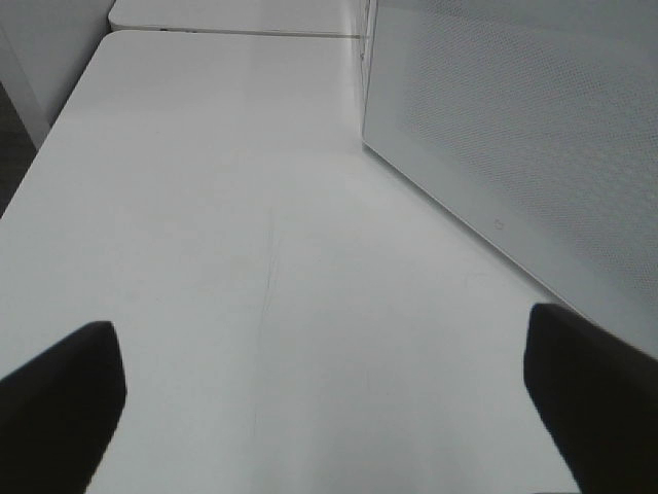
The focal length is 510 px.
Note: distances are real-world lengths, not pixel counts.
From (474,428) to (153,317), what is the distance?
256 mm

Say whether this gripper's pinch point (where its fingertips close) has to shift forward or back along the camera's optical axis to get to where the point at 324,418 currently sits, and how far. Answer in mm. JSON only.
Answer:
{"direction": "forward", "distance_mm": 235}

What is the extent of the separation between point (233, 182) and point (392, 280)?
19.6 centimetres

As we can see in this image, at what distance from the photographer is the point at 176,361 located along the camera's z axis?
0.38m

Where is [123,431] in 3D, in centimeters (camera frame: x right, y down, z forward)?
(-13.8, 14.0, 34.8)

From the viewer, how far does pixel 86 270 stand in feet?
1.45

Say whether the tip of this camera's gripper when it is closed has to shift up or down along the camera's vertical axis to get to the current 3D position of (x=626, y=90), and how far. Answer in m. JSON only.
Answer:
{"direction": "up", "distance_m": 0.111}

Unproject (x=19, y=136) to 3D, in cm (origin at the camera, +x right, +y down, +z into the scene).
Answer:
(-38.6, -11.1, 64.3)

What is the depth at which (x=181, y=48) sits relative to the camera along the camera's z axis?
712 millimetres

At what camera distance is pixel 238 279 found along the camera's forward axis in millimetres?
437

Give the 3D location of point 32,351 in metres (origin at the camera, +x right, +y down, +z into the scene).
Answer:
(-0.223, 0.096, 0.388)

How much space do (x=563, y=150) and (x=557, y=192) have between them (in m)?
0.03

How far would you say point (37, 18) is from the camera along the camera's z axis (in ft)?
2.01

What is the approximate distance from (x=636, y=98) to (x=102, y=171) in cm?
47.6

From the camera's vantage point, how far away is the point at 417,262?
1.477ft

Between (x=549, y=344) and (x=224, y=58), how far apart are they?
0.66m

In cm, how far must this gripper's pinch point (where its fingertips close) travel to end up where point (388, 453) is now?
25.3

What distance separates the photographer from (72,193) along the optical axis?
0.51m

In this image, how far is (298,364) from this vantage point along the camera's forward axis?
383 millimetres

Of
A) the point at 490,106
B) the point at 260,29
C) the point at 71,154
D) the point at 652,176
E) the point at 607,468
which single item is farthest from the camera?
the point at 260,29

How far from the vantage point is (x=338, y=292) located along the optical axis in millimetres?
427

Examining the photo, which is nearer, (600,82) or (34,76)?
(600,82)

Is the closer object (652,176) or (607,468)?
(607,468)

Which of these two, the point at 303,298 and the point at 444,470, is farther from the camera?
the point at 303,298

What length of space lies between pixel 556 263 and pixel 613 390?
34.1cm

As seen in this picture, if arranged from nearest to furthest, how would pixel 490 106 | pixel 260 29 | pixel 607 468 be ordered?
pixel 607 468 → pixel 490 106 → pixel 260 29

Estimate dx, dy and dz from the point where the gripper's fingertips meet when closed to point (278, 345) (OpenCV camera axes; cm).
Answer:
(-3.8, 6.2, 27.3)
